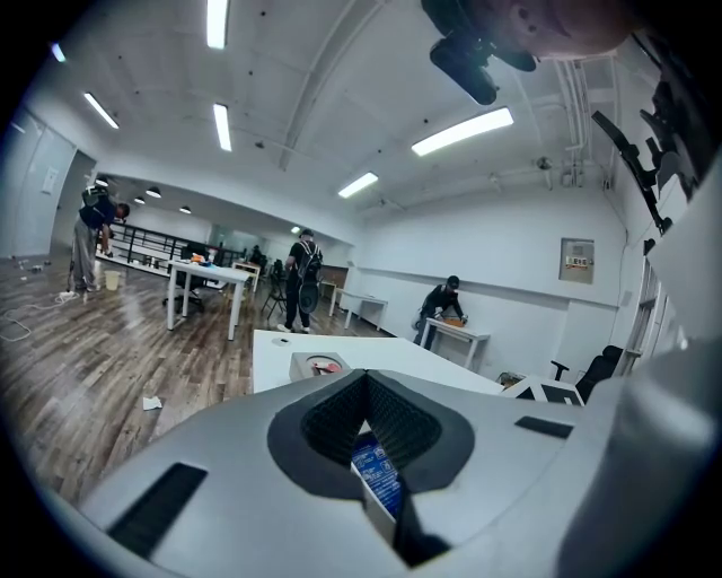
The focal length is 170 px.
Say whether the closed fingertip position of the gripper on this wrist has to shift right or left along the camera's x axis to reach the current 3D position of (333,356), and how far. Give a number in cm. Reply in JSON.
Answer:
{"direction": "left", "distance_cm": 8.2}

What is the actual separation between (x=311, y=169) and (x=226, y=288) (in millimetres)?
3485

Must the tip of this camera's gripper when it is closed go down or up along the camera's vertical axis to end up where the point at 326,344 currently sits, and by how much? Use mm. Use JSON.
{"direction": "down", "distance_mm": 170}

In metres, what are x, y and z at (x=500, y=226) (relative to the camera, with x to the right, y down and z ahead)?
(2.072, -0.908, 2.105)

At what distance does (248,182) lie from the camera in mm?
3221

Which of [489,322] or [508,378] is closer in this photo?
[508,378]

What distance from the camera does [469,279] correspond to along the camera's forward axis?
8.021 feet

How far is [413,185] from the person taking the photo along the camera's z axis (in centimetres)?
317.1

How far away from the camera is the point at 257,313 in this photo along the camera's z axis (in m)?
2.77

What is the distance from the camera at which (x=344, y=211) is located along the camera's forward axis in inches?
184.02

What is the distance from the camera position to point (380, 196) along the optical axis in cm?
363.0

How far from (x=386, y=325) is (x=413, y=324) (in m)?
0.93

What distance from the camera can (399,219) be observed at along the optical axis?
3917mm

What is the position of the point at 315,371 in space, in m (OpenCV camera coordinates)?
(-0.095, 0.169, 0.309)

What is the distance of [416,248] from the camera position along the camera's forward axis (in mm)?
3408

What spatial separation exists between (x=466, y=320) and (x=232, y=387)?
9.566 feet

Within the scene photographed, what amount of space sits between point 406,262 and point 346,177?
2.40m

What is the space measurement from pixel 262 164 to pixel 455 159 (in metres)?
4.17

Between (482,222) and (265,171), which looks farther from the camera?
(265,171)

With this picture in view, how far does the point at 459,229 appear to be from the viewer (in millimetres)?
2671

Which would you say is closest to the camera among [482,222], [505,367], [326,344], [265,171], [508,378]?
[326,344]

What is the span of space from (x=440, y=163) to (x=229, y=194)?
174.44 inches

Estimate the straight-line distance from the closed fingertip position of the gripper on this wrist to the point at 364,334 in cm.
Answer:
339.7

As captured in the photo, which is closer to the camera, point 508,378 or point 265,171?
point 508,378

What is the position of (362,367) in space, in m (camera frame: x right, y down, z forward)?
(-0.003, 0.263, 0.520)

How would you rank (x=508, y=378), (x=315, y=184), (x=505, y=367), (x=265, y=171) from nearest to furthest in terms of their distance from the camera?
(x=508, y=378)
(x=505, y=367)
(x=265, y=171)
(x=315, y=184)

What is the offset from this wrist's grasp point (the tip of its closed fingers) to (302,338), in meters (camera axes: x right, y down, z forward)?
(-0.239, 0.145, 0.507)
